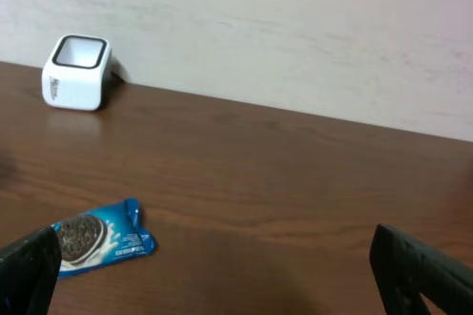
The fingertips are 16.3 centimetres off the tabletop.
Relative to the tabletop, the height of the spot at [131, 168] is 0.0 centimetres.
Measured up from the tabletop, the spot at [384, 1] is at 21.8 centimetres.
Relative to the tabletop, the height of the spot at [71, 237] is 3.5 centimetres.
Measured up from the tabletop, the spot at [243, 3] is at 17.7 centimetres.
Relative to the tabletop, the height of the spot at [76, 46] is 8.0 centimetres.
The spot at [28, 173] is 0.0 centimetres above the tabletop.
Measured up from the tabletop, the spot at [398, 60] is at 12.9 centimetres.
